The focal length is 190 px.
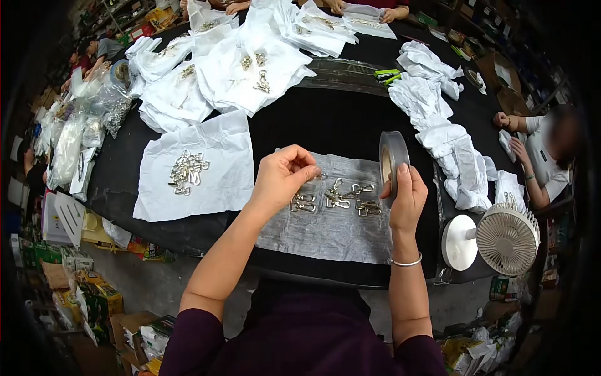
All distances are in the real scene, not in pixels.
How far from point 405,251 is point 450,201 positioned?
249mm

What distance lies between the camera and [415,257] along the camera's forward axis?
0.27 metres

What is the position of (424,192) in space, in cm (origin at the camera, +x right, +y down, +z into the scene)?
(20.3, 0.9, 25.1)

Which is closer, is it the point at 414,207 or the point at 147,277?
the point at 414,207

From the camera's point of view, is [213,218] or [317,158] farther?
[317,158]

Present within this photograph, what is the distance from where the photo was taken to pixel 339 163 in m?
0.40

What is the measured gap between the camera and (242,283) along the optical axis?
3.282ft

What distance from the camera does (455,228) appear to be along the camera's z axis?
32.6 cm

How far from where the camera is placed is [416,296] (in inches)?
9.92

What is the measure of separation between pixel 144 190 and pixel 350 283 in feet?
1.79

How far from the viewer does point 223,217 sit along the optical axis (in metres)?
0.37

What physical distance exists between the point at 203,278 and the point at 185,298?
0.197ft

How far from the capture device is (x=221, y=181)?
387 mm

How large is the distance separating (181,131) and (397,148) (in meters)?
0.50

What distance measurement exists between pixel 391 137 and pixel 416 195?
0.10 meters

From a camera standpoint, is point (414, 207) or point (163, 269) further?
point (163, 269)

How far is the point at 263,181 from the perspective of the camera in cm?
28.5

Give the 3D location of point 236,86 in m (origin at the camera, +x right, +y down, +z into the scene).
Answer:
(-0.157, -0.270, 0.447)

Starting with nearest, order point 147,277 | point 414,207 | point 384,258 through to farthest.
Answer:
1. point 414,207
2. point 384,258
3. point 147,277

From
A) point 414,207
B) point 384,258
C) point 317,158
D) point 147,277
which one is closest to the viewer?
point 414,207

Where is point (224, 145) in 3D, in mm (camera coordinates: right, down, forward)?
(-164, -98, 421)

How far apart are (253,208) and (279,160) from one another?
81 mm

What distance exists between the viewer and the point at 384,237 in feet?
1.16
